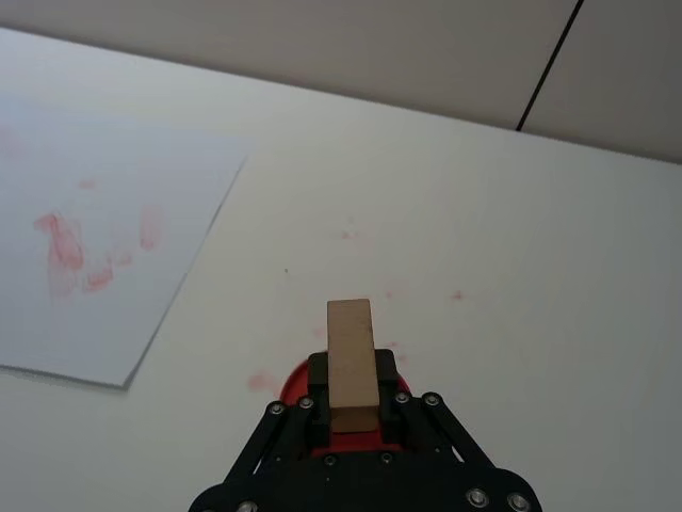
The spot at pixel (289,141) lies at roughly 345 millimeters from the camera.
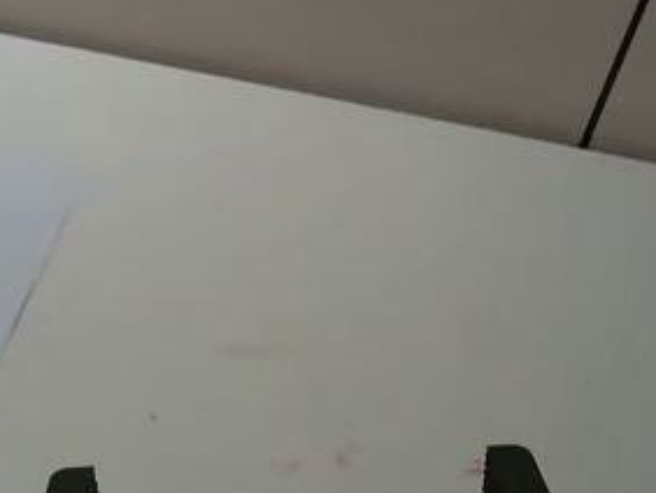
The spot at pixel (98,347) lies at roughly 325 millimeters from the camera.
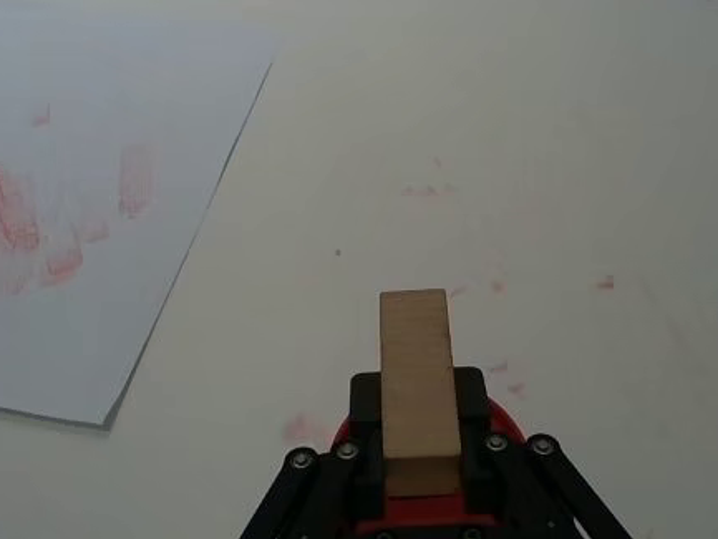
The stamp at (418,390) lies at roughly 158 millimeters from the camera.
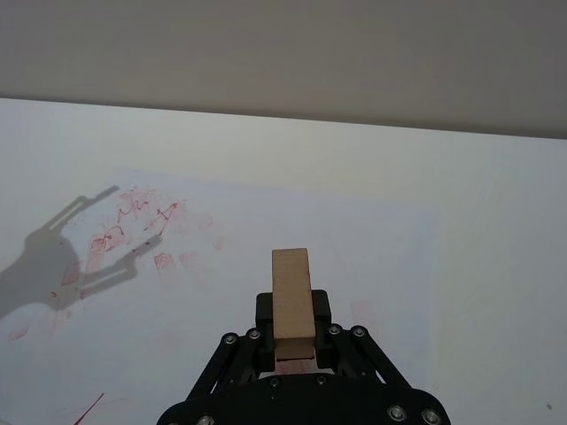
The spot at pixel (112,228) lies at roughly 277 millimeters from the camera.
